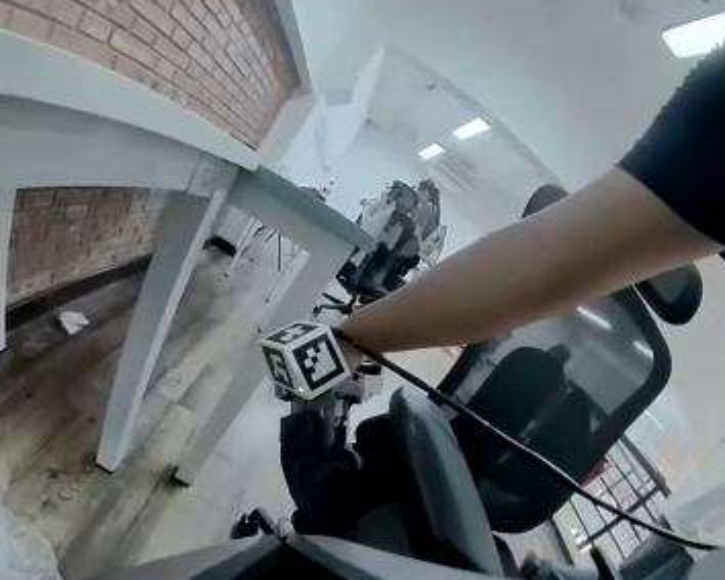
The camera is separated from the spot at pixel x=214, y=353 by 121 centimetres.
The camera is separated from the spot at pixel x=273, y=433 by 103 centimetres.
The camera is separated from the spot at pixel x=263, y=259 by 299 centimetres.
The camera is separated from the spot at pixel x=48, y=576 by 20 centimetres.
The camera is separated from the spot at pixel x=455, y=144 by 481 centimetres.
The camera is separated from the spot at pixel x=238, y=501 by 68 centimetres.
